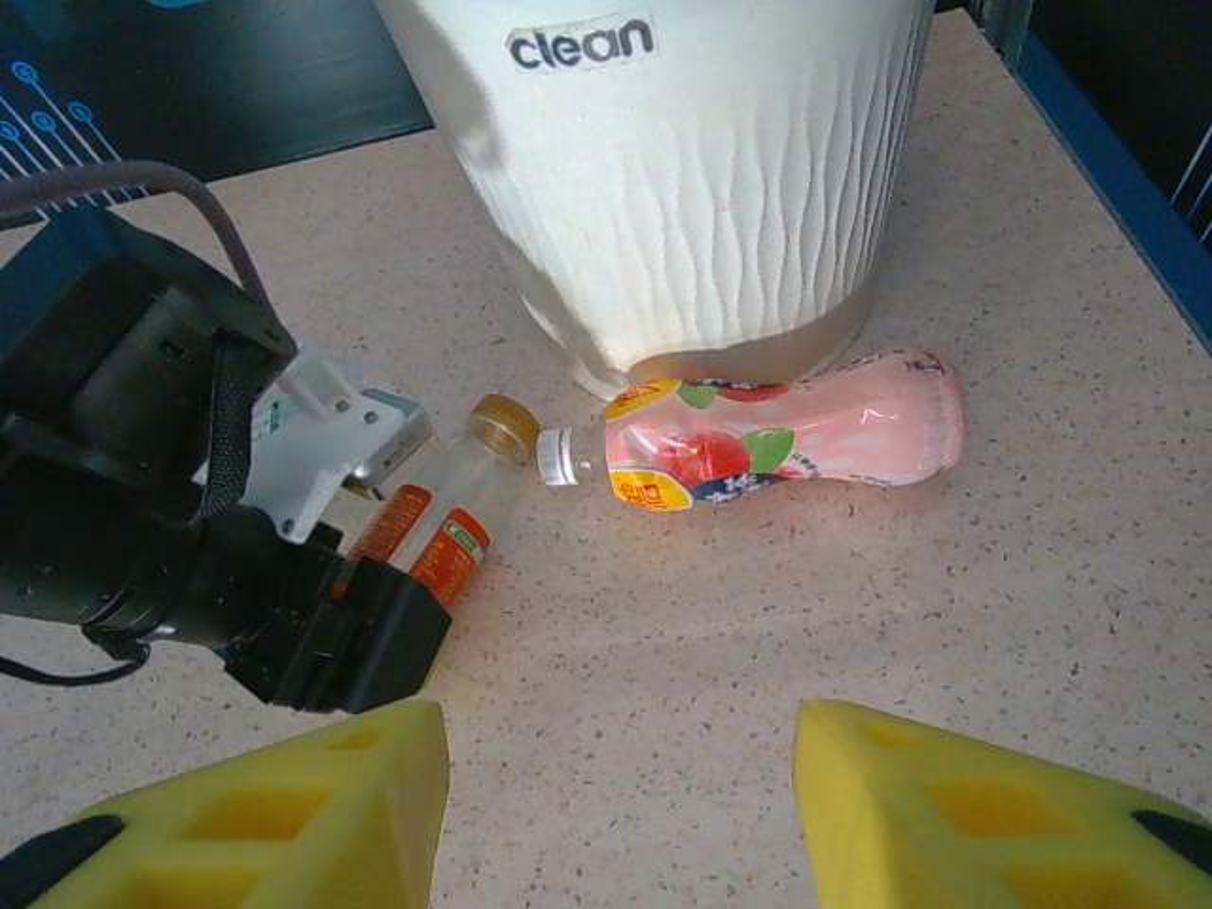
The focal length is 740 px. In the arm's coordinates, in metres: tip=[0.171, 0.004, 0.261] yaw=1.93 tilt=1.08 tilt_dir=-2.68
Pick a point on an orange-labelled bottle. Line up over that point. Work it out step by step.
Orange-labelled bottle: pixel (464, 514)
Going straight down, the gripper lands at: (740, 902)
Offset right in the picture ≈ -0.121 m
Offset up in the picture ≈ 0.175 m
Picture right, in the arm's axes = (cos(yaw), sin(yaw)) = (cos(1.93), sin(1.93)) = (-0.352, 0.936)
Picture up, in the arm's axes = (-sin(yaw), cos(yaw)) = (-0.936, -0.352)
Move = offset right × picture right + offset up × picture up = -0.121 × (-0.352, 0.936) + 0.175 × (-0.936, -0.352) = (-0.121, -0.175) m
New position = tip + move = (0.171, 0.004) + (-0.121, -0.175) = (0.050, -0.171) m
Length of the move = √((-0.121)² + (-0.175)²) = 0.213 m
Lined up before moving (within 0.02 m)? 0.213 ≥ 0.02, so no
